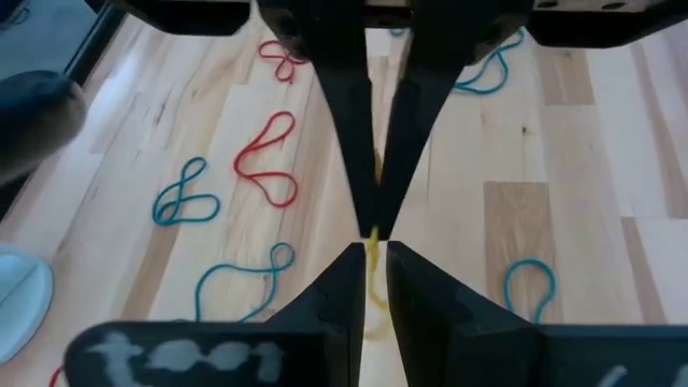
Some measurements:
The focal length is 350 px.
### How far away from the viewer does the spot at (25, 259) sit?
I'd estimate 32.1 cm.

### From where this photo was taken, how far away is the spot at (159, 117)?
It's about 39.2 cm away.

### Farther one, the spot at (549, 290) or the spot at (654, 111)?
It's the spot at (654, 111).

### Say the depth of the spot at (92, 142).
Looks like 39.8 cm.

